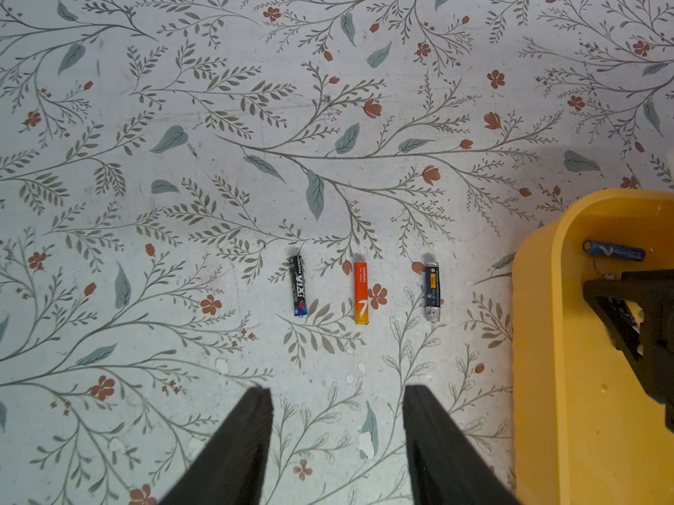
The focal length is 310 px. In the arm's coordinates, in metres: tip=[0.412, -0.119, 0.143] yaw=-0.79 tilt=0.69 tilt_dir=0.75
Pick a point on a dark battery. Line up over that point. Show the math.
Dark battery: at (298, 281)
Going straight down, the gripper lands at: (341, 343)
Error right in the image: about -0.031 m
Error up in the image: about 0.042 m
Image right, in the arm's axes = (cos(yaw), sin(yaw)) = (cos(-0.79), sin(-0.79)) = (0.704, -0.710)
Image up, in the arm's axes = (-sin(yaw), cos(yaw)) = (0.710, 0.704)
Move = error right * image right + error up * image up = -0.031 * (0.704, -0.710) + 0.042 * (0.710, 0.704) = (0.008, 0.052) m
New position = tip + move = (0.412, -0.119) + (0.008, 0.052) = (0.420, -0.067) m
Length of the move = sqrt(0.008^2 + 0.052^2) = 0.053 m
Lined up before moving (within 0.02 m)? 0.053 >= 0.02, so no
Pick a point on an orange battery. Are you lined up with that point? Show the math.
Orange battery: at (362, 285)
Going straight down, the gripper lands at: (341, 343)
Error right in the image: about 0.015 m
Error up in the image: about 0.040 m
Image right, in the arm's axes = (cos(yaw), sin(yaw)) = (cos(-0.79), sin(-0.79)) = (0.704, -0.710)
Image up, in the arm's axes = (-sin(yaw), cos(yaw)) = (0.710, 0.704)
Move = error right * image right + error up * image up = 0.015 * (0.704, -0.710) + 0.040 * (0.710, 0.704) = (0.039, 0.018) m
New position = tip + move = (0.412, -0.119) + (0.039, 0.018) = (0.451, -0.101) m
Length of the move = sqrt(0.039^2 + 0.018^2) = 0.043 m
Lined up (within 0.02 m)? 0.043 >= 0.02, so no
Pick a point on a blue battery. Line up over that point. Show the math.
Blue battery: at (596, 247)
Going straight down, the gripper lands at: (341, 343)
Error right in the image: about 0.199 m
Error up in the image: about 0.066 m
Image right, in the arm's axes = (cos(yaw), sin(yaw)) = (cos(-0.79), sin(-0.79)) = (0.704, -0.710)
Image up, in the arm's axes = (-sin(yaw), cos(yaw)) = (0.710, 0.704)
Move = error right * image right + error up * image up = 0.199 * (0.704, -0.710) + 0.066 * (0.710, 0.704) = (0.187, -0.095) m
New position = tip + move = (0.412, -0.119) + (0.187, -0.095) = (0.599, -0.214) m
Length of the move = sqrt(0.187^2 + (-0.095)^2) = 0.210 m
Lined up before moving (within 0.02 m)? 0.210 >= 0.02, so no
